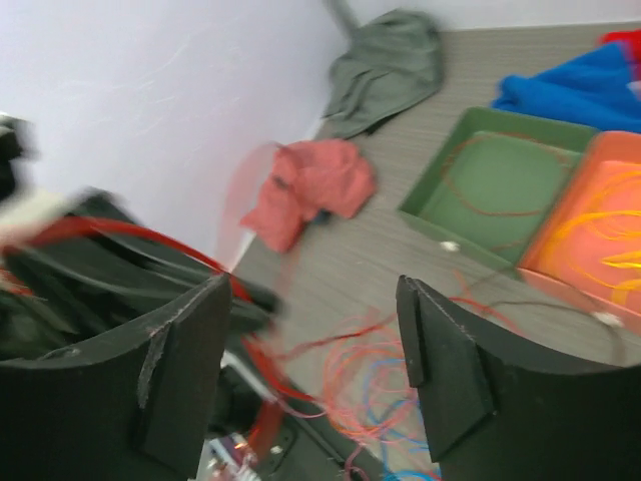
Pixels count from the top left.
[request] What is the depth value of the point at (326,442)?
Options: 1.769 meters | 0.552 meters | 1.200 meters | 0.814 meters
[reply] 0.552 meters
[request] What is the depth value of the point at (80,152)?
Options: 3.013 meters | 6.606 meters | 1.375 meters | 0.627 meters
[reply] 0.627 meters
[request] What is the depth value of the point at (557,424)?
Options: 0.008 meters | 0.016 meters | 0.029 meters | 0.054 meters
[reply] 0.054 meters
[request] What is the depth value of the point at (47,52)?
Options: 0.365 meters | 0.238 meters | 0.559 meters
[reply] 0.559 meters
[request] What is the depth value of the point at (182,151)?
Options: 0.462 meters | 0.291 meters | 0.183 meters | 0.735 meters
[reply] 0.735 meters
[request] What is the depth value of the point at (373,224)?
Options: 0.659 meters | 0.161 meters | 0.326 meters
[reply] 0.659 meters
